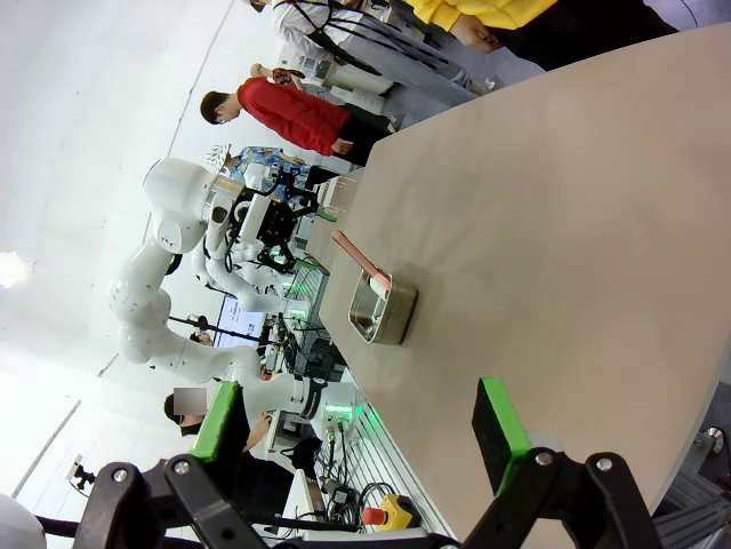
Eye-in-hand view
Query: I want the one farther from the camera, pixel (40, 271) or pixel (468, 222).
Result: That's pixel (40, 271).
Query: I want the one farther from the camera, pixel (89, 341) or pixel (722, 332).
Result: That's pixel (89, 341).
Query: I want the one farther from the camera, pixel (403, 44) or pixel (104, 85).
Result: That's pixel (104, 85).
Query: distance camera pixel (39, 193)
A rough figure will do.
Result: Approximately 3.7 m.
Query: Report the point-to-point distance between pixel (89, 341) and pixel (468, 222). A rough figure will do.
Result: approx 5.0 m
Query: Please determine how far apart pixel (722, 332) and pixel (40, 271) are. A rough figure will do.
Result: Around 5.5 m.
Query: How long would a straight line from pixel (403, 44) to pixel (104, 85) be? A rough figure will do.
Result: roughly 3.8 m
